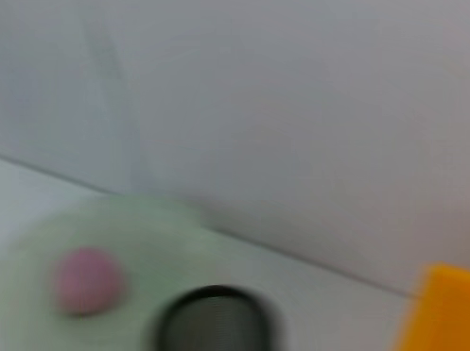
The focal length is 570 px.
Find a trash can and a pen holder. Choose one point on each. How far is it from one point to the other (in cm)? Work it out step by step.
Trash can: at (456, 313), depth ~ 36.0 cm
Pen holder: at (215, 324), depth ~ 39.5 cm
Gap across the image ~ 15.1 cm
Depth gap = 39.5 - 36.0 = 3.5 cm
Distance = sqrt(gap across the image**2 + depth gap**2) = sqrt(15.1**2 + 3.5**2) = 15.5 cm
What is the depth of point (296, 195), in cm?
52.4
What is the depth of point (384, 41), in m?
0.395
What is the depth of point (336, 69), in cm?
43.1
